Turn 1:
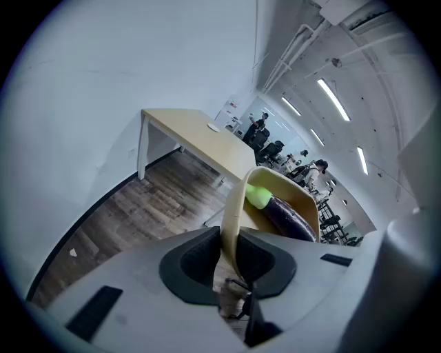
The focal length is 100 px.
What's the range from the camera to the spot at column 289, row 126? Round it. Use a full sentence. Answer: The camera sees the spot at column 289, row 126 at a depth of 15 ft.
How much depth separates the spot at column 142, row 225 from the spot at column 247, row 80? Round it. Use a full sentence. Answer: The spot at column 247, row 80 is more remote from the camera than the spot at column 142, row 225 by 4 ft.
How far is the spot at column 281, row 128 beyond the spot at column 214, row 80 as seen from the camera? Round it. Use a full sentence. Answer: The spot at column 281, row 128 sits deeper in the scene than the spot at column 214, row 80, by 13 ft.
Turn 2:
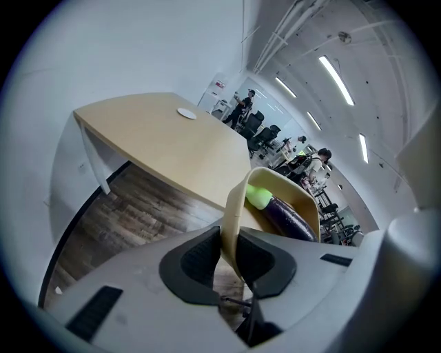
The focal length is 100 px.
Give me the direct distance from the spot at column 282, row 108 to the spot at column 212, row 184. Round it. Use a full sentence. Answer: The distance separating the spot at column 282, row 108 and the spot at column 212, row 184 is roughly 19 ft.
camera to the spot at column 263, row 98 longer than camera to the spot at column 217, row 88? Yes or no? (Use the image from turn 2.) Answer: yes
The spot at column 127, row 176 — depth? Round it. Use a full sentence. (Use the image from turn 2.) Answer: The spot at column 127, row 176 lies at roughly 3 ft from the camera.
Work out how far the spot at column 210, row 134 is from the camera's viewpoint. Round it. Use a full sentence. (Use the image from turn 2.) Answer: The spot at column 210, row 134 appears at a camera distance of 2 ft.
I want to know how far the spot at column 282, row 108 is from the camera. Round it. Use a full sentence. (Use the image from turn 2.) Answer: The distance from the camera to the spot at column 282, row 108 is 14 ft.
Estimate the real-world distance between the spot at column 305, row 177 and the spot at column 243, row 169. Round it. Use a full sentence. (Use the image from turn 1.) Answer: Measured in 3D, the distance from the spot at column 305, row 177 to the spot at column 243, row 169 is 5 ft.
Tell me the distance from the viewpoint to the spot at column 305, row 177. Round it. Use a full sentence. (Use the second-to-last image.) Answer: The spot at column 305, row 177 appears at a camera distance of 5 ft.
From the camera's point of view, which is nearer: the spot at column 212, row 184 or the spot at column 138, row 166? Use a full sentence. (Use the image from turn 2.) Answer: Out of the spot at column 212, row 184 and the spot at column 138, row 166, closest to the camera is the spot at column 138, row 166.
